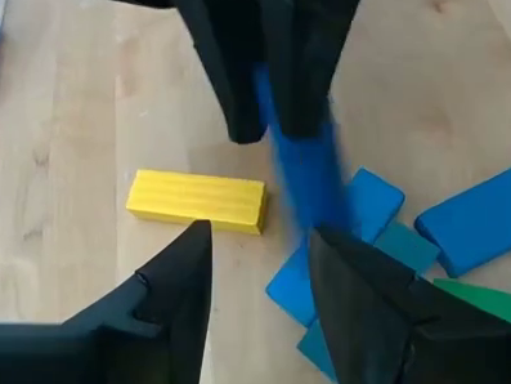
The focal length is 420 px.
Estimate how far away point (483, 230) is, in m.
0.177
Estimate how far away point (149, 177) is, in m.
0.228
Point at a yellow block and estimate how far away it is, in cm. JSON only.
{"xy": [196, 200], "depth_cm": 21.5}
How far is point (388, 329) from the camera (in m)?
0.064
